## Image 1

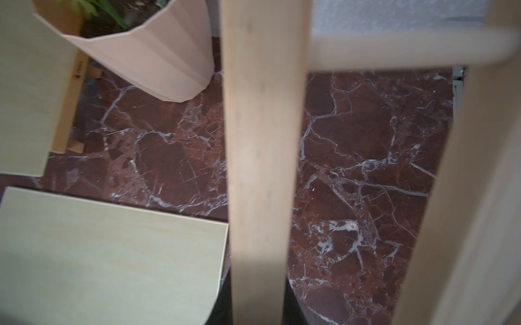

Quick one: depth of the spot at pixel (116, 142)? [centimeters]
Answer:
37.3 cm
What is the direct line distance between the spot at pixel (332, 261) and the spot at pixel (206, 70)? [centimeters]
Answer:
39.0 cm
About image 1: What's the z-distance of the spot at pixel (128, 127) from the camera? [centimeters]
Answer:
37.6 cm
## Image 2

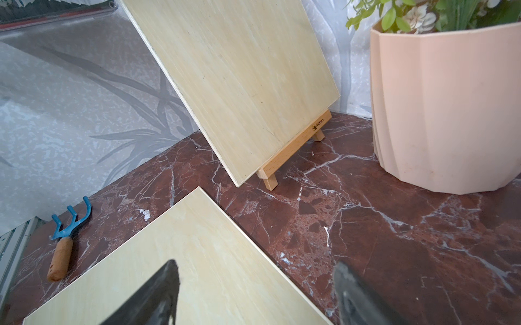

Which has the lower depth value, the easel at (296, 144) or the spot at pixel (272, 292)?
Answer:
the spot at pixel (272, 292)
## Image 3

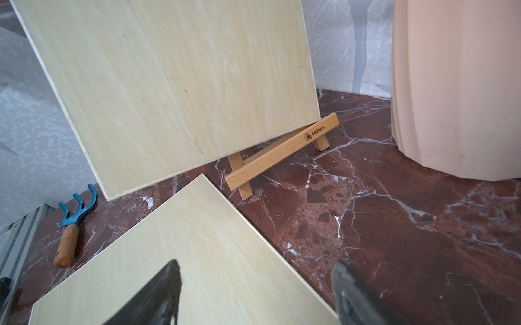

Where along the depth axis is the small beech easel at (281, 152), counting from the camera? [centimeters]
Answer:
26.9 cm
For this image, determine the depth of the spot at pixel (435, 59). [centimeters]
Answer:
16.2 cm
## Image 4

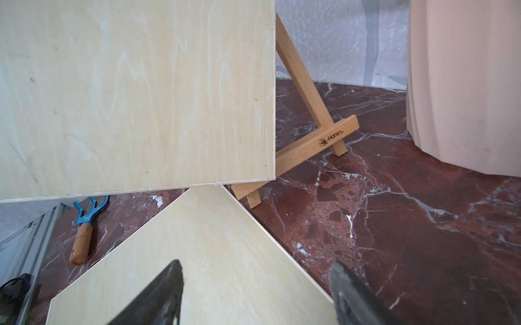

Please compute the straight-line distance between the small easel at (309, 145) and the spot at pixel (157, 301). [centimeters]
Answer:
22.1 cm
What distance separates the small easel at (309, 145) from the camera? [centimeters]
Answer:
24.6 cm
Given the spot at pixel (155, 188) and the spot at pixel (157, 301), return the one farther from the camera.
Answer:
the spot at pixel (155, 188)
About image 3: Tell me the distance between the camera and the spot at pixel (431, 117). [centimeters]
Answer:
19.3 cm
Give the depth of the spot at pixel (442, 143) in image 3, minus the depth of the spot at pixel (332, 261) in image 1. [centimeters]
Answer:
-11.8 cm
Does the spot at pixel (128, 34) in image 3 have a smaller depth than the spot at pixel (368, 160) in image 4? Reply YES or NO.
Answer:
YES
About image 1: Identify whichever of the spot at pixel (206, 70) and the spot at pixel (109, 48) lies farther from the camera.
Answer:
the spot at pixel (206, 70)
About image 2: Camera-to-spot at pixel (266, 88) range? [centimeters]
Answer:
30.4 cm
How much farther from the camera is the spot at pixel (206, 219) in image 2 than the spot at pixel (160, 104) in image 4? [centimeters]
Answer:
14.1 cm
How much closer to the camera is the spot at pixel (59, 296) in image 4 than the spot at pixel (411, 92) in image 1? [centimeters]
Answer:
7.2 cm
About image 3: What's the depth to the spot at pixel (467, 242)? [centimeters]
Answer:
17.5 cm
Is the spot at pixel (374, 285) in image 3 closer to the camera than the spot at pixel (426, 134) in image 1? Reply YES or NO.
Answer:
YES
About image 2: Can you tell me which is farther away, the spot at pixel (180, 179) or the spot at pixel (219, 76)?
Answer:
the spot at pixel (180, 179)
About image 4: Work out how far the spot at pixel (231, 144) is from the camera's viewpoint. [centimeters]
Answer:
18.3 cm
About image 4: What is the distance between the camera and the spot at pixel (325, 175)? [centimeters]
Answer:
27.3 cm
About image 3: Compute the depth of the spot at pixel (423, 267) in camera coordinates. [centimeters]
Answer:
17.2 cm
